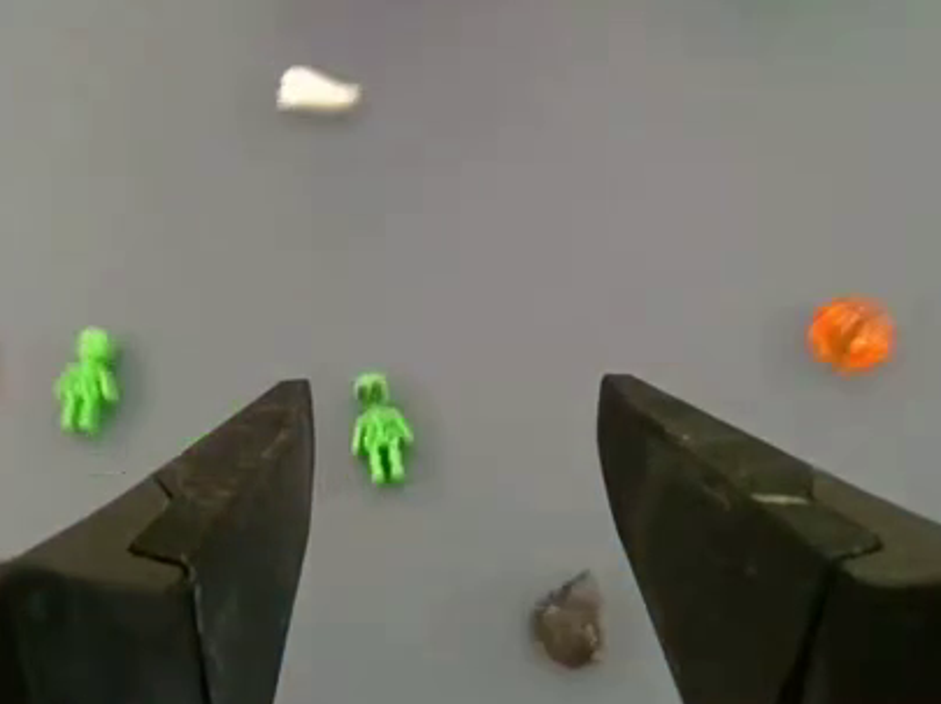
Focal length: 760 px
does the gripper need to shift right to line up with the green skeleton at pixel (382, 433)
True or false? false
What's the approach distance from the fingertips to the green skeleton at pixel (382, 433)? That'd be 0.112 m.
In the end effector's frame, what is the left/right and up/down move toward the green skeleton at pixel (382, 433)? You'd move 0.010 m left and 0.070 m down.
